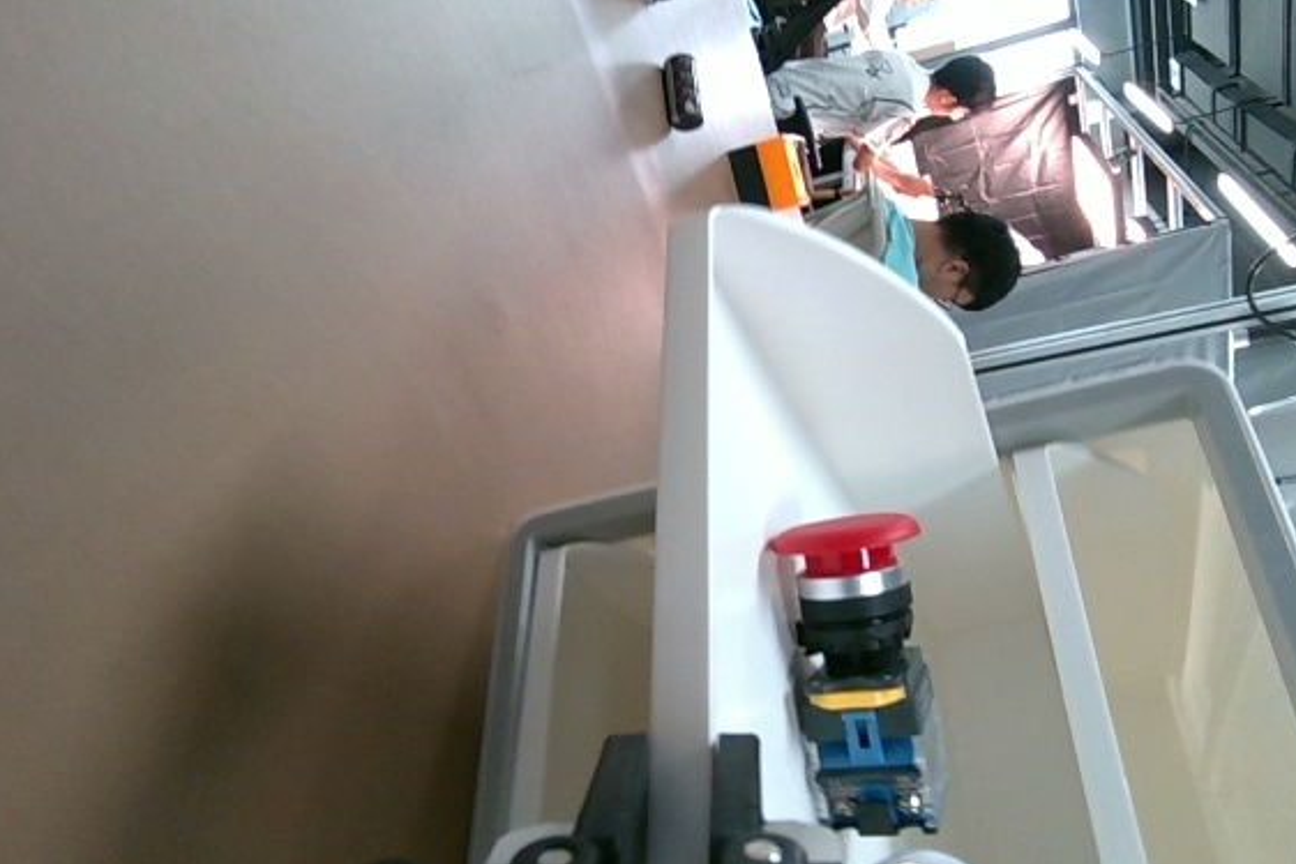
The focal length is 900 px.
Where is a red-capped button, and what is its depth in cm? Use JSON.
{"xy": [847, 544], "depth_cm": 22.3}
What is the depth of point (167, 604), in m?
0.228
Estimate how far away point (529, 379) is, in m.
0.439
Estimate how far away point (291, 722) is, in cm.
25.8
